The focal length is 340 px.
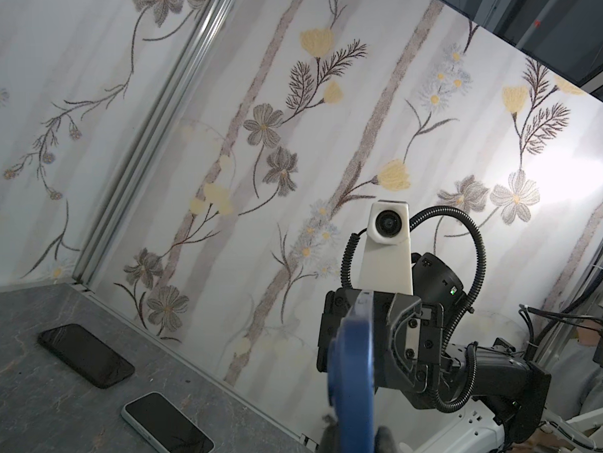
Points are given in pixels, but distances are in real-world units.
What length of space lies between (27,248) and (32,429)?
40.4cm

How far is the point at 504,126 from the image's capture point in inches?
28.39

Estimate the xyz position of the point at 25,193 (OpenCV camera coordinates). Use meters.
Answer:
(-0.504, -0.055, 0.735)

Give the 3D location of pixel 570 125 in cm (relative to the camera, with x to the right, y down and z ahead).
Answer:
(61.3, -21.7, 68.8)

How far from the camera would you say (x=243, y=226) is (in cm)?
85.4

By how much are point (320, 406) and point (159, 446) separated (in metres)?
0.375

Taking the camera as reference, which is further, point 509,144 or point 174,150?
point 174,150

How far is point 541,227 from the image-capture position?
0.697 metres

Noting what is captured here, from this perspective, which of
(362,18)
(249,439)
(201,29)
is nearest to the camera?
(249,439)

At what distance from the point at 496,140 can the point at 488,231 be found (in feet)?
0.649

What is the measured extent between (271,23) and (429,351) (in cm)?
82.0

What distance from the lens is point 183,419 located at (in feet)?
2.021

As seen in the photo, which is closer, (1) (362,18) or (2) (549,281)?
(2) (549,281)

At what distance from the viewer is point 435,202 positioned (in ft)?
2.471

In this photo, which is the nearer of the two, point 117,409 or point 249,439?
point 117,409

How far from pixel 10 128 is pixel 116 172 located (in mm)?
236

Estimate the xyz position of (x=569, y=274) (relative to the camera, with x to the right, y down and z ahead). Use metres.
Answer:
(0.618, 0.102, 0.680)

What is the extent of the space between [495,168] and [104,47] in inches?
32.65

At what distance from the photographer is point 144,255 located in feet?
2.978

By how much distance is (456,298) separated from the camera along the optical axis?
1.104ft

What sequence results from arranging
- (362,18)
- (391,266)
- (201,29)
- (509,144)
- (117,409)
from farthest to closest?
(201,29) → (362,18) → (509,144) → (117,409) → (391,266)

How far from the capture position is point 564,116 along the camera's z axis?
0.691 meters

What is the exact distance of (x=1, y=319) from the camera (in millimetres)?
662
